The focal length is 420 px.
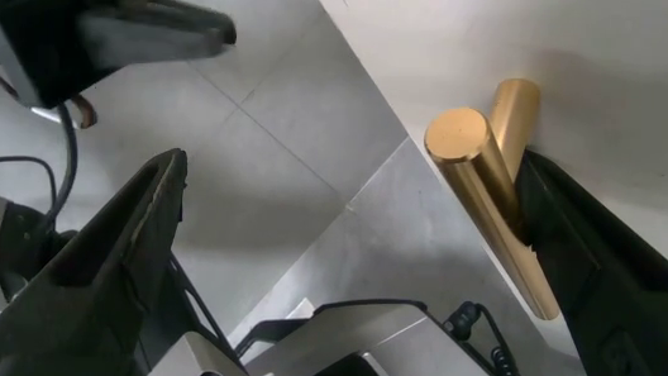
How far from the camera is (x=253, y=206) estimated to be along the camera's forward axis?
0.768 metres

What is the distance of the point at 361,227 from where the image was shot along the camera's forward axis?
0.927m

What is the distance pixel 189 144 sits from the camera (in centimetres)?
63.0

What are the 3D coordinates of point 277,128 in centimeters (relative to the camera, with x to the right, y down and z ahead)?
(-9.5, -10.1, 69.6)

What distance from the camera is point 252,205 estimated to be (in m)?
0.764

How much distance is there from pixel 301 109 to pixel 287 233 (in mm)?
282

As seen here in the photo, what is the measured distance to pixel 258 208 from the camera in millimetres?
776

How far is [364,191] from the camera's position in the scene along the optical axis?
91.7 cm

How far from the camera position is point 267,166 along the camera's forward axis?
28.72 inches

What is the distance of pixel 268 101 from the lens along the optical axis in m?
0.665

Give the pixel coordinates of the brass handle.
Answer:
(488, 200)

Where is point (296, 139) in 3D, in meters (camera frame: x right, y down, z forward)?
(-0.066, -0.085, 0.727)

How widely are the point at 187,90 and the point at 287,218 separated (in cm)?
34.0

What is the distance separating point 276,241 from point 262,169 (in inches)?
7.50
